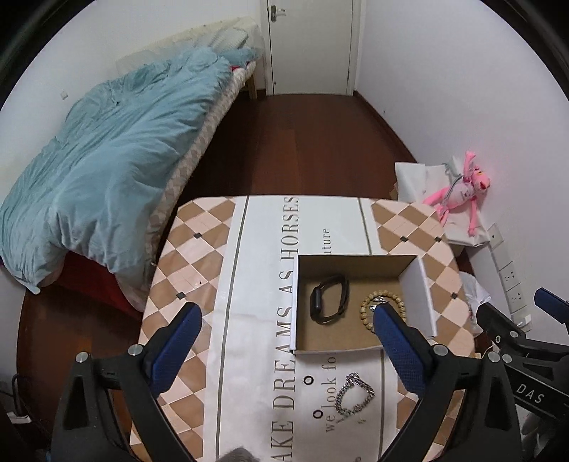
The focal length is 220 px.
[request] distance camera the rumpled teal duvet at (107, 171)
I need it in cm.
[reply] 30.4 cm
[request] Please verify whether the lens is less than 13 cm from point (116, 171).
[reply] No
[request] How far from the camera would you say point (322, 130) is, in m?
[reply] 1.441 m
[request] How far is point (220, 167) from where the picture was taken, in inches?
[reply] 48.1 in
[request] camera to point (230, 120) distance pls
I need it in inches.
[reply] 63.1 in
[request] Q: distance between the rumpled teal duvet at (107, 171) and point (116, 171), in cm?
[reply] 2.3 cm
